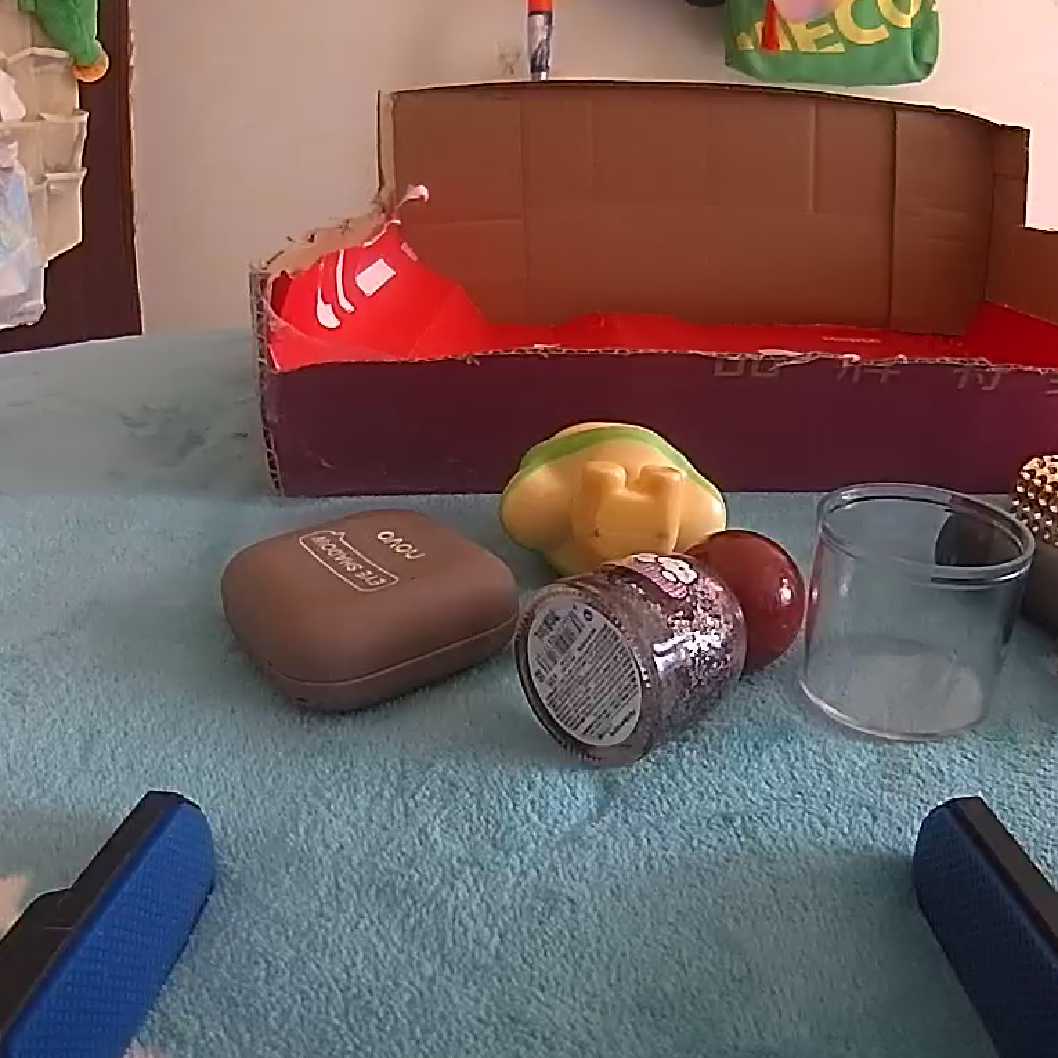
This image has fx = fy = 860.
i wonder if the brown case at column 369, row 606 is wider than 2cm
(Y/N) Y
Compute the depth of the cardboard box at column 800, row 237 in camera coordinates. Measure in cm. roughly 44.6cm
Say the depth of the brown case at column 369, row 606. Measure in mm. roughly 141mm
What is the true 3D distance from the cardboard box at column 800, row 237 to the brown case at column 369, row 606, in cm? roughly 39.7cm
